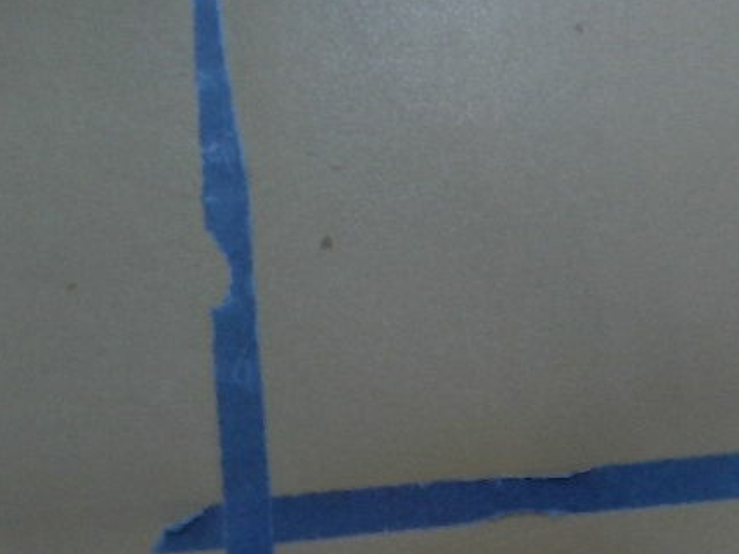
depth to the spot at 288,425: 18.2 centimeters
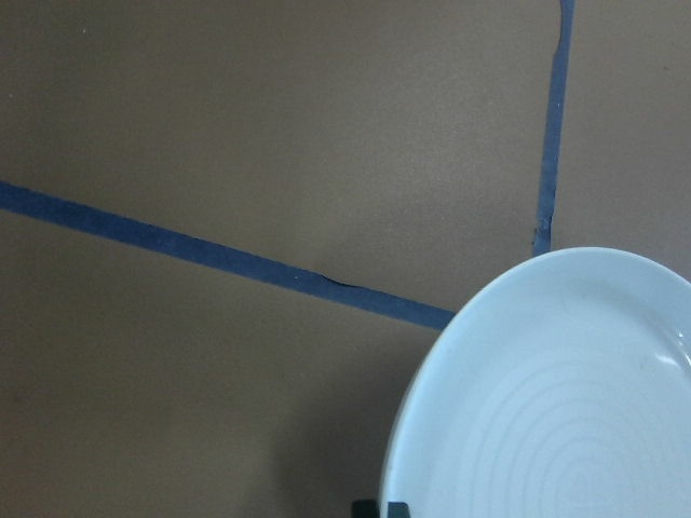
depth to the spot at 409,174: 23.4 centimeters
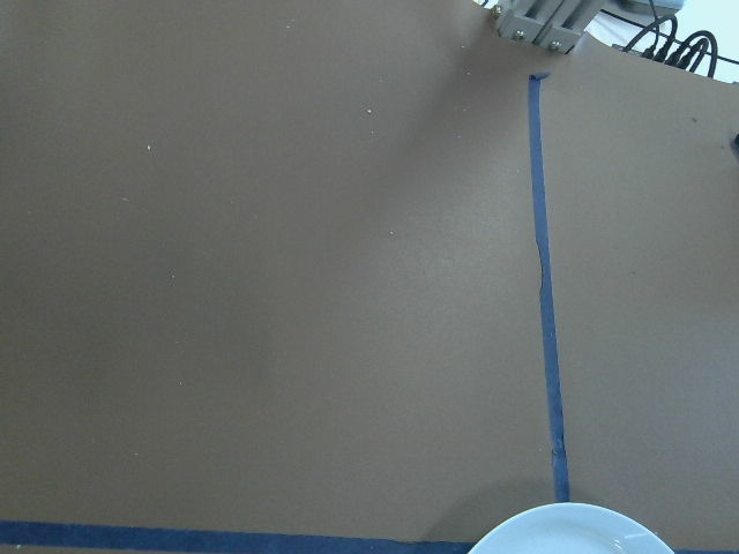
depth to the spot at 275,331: 30.3 centimeters
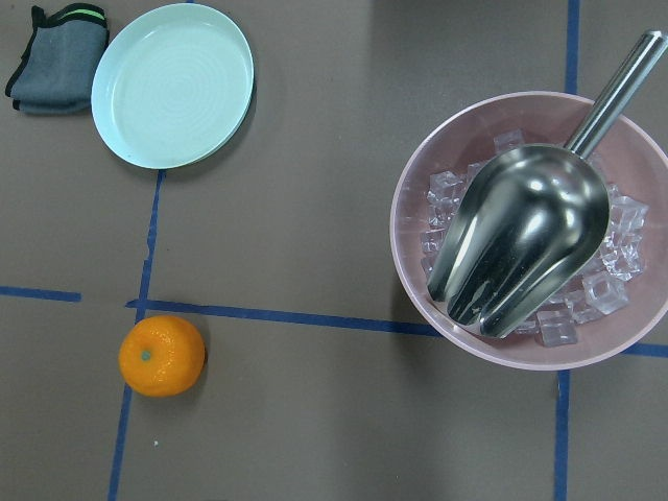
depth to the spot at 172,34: 53.5 centimeters
